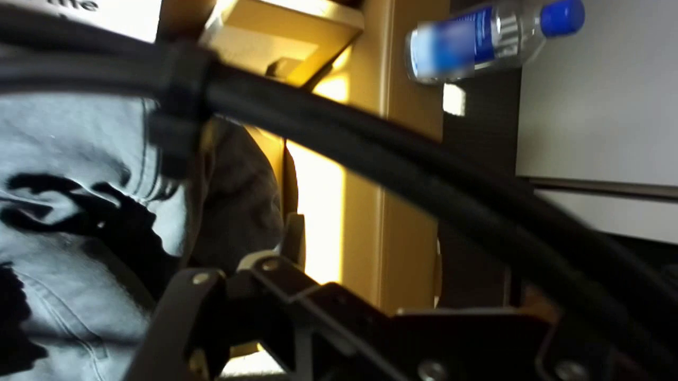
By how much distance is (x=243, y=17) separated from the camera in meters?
0.419

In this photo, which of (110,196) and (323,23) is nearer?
(110,196)

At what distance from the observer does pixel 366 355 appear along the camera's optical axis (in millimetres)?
75

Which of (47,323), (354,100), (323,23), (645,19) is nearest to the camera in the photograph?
(47,323)

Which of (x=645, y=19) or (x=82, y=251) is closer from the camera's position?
(x=82, y=251)

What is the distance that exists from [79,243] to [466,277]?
4.831 ft

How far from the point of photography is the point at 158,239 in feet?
1.438

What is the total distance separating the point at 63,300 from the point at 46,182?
0.373ft

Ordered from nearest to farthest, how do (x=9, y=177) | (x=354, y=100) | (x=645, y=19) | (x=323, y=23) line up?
(x=9, y=177) → (x=323, y=23) → (x=354, y=100) → (x=645, y=19)

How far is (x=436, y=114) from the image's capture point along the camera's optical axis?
492mm

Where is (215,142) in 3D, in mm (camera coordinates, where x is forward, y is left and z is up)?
(546, 177, 69)

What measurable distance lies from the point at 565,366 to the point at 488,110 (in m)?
1.629

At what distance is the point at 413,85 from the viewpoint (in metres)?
0.467

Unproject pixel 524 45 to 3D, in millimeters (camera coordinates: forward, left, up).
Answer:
(358, -169, 134)

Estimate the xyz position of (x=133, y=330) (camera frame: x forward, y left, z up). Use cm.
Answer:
(40.7, 21.8, -14.6)

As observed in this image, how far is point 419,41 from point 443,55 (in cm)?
3.6

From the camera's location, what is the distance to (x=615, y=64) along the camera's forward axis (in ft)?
4.477

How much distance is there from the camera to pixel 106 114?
1.266 feet

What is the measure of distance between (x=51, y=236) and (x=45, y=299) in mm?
72

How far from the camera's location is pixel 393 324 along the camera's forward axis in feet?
0.272

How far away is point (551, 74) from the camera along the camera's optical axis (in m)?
1.557

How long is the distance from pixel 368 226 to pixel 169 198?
9.06 inches

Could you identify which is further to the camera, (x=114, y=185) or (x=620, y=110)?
(x=620, y=110)
